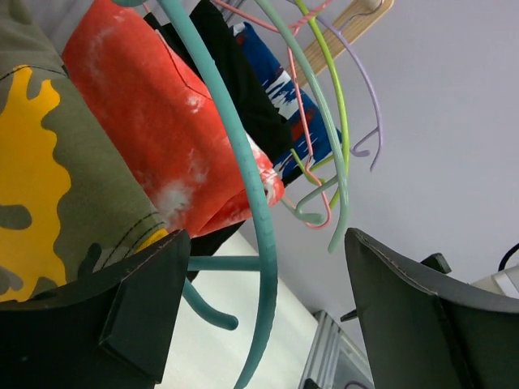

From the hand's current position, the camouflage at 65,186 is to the left.
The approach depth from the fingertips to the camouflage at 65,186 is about 3 cm.
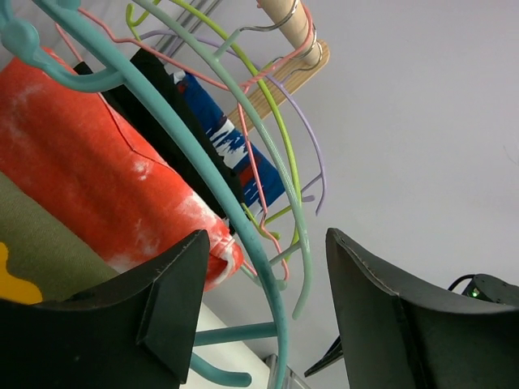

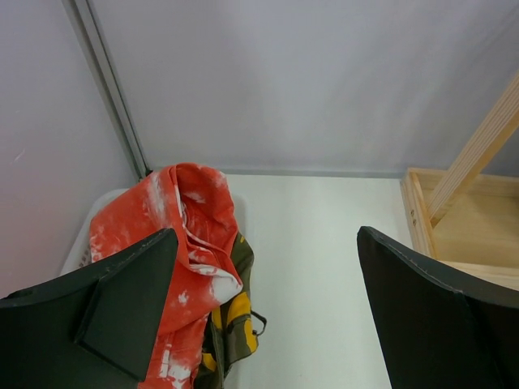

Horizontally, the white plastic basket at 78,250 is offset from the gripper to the left.
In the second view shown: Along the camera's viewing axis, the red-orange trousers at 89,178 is 26 cm out.
